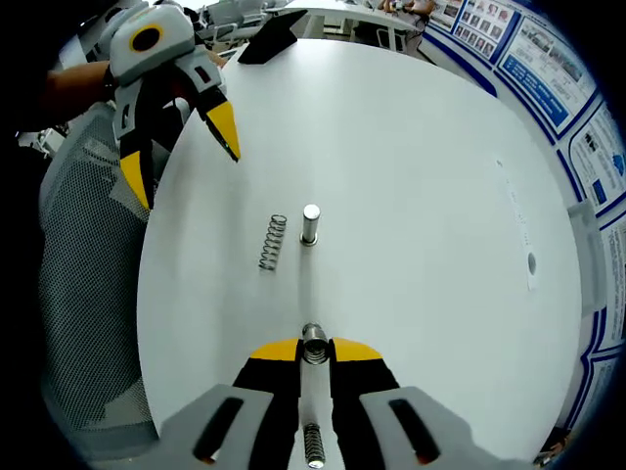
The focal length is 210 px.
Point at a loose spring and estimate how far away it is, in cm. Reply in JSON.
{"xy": [272, 242], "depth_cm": 19.2}
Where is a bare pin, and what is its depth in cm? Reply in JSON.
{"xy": [310, 223], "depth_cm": 14.7}
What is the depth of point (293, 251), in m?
0.191
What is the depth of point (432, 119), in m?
0.282
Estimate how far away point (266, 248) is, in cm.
19.0
